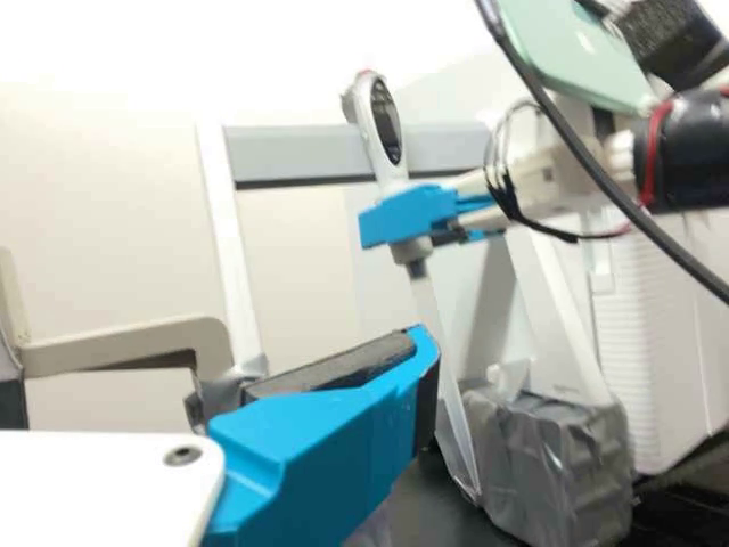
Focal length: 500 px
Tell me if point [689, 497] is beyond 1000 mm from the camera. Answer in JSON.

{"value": false}

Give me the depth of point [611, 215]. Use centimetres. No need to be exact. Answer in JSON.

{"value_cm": 44}

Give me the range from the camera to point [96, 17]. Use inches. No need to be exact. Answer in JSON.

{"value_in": 42}

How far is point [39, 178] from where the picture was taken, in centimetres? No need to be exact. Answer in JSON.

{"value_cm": 101}

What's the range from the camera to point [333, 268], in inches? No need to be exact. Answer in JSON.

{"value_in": 48}

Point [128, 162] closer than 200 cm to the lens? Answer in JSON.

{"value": true}

